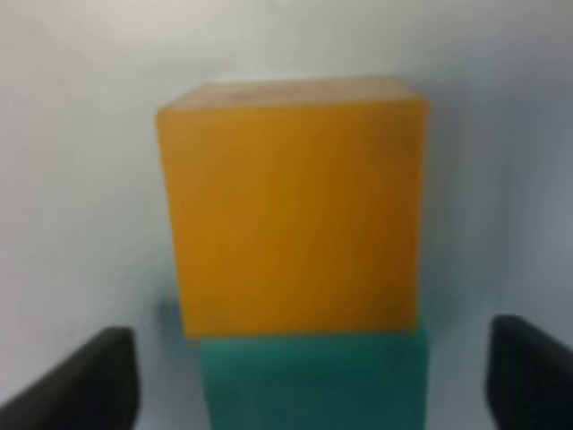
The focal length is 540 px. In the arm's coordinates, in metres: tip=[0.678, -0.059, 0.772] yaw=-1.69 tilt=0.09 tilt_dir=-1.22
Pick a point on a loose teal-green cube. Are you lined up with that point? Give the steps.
Loose teal-green cube: pixel (313, 381)
Going straight down, the gripper lands at: (305, 357)
Offset right in the image: about -0.001 m
Offset up in the image: about 0.007 m, ignoring height (the point only appears below the landing spot because of the viewpoint)
Image right, in the arm's axes = (cos(yaw), sin(yaw)) = (cos(-1.69), sin(-1.69)) = (-0.119, -0.993)
Image up, in the arm's axes = (-sin(yaw), cos(yaw)) = (0.993, -0.119)
Move = offset right * image right + offset up * image up = -0.001 * (-0.119, -0.993) + 0.007 * (0.993, -0.119) = (0.007, 0.000) m
Target = tip + move = (0.678, -0.059) + (0.007, 0.000) = (0.685, -0.059) m
Distance to move = sqrt(0.007^2 + 0.000^2) = 0.007 m
Lined up (within 0.02 m)? 0.007 < 0.02, so yes
